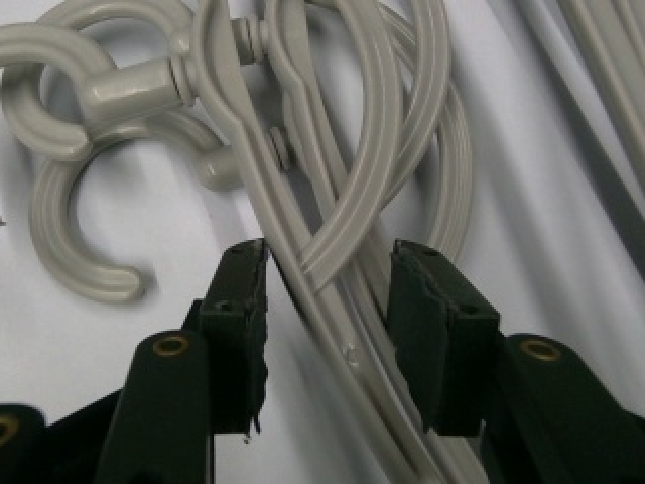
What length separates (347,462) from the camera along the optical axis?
0.121 m

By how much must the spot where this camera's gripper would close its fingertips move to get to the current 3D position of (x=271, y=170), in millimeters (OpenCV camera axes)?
(-13, -25, 1)

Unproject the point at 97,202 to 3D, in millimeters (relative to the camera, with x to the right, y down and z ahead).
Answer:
(-72, -13, 134)

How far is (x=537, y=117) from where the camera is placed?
156 mm

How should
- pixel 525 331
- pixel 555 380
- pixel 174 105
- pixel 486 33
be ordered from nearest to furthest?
pixel 555 380 < pixel 174 105 < pixel 525 331 < pixel 486 33

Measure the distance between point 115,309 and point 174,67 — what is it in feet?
0.234

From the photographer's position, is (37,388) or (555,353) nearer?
(555,353)

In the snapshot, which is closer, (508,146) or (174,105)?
(174,105)

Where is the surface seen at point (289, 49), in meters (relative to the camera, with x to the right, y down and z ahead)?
(-0.010, -0.056, 0.127)

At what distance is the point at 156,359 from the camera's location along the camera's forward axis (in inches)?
2.52

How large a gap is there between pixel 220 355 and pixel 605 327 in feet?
0.400

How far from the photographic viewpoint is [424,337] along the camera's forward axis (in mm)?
81

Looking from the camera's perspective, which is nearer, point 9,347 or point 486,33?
point 9,347

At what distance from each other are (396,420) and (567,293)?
7.6cm

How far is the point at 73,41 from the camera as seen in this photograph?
110mm

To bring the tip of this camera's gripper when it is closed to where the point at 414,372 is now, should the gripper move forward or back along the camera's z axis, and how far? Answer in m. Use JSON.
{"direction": "back", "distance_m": 0.027}

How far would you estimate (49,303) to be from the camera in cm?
12.5

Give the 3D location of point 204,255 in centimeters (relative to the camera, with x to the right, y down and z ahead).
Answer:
(-3.7, 0.4, 13.3)

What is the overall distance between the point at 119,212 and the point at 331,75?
8.5 cm

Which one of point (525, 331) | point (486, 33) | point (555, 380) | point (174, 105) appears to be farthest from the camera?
point (486, 33)

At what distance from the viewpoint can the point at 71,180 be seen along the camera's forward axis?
0.132 meters

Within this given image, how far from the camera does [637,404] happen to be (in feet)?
0.438

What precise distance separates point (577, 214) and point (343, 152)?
7.8 centimetres

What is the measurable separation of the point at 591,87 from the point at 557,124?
2.0cm

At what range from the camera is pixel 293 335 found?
129 mm

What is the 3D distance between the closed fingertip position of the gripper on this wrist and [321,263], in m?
0.003

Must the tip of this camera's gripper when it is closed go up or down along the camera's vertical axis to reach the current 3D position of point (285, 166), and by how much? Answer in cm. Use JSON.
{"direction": "up", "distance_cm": 3.0}
